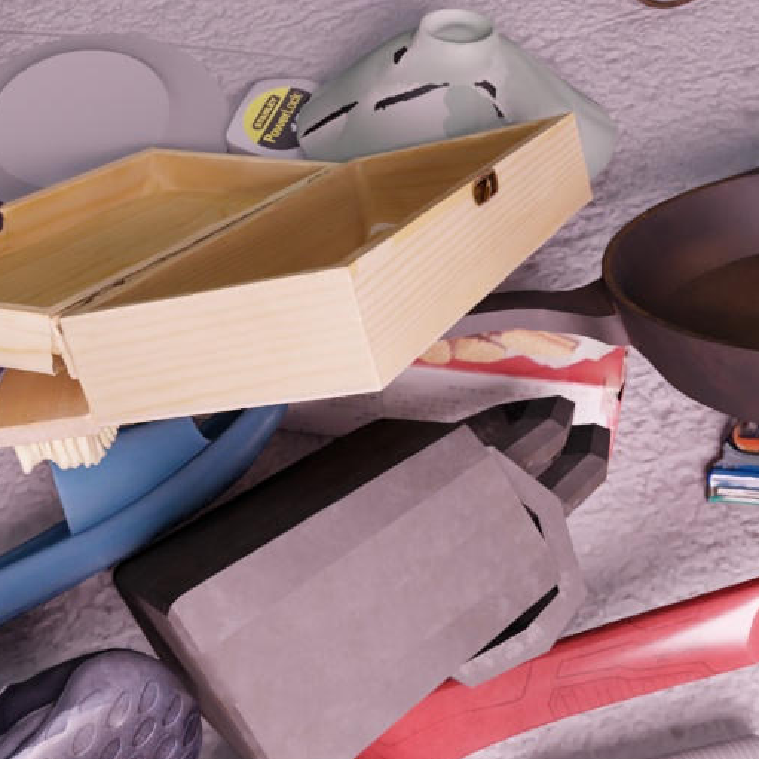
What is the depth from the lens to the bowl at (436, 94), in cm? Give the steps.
Edges: (297, 114), (618, 134)
True span across the view ≈ 17.3 cm
Span in pixels = sqrt((618 - 297)^2 + (134 - 114)^2) = 322 px
Focal length ≈ 1360 px
Distance = focal length * true span / span in pixels = 1360 * 17.3 / 322 = 73.1 cm
